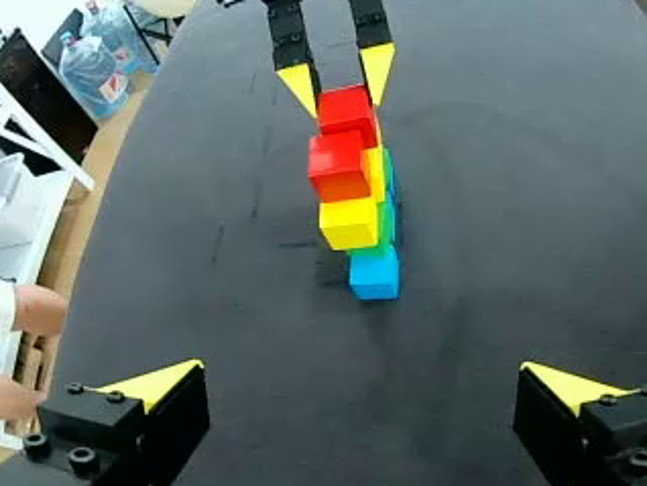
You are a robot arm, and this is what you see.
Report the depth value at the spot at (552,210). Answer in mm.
About 305 millimeters.

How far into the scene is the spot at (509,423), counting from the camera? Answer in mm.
About 246 millimeters.

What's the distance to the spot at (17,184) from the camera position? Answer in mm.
About 1314 millimeters.

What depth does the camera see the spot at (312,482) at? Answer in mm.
About 265 millimeters.

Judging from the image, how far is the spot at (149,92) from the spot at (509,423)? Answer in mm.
About 584 millimeters.

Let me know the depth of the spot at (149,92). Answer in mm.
About 550 millimeters.

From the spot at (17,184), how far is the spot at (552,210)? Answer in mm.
About 1695 millimeters.

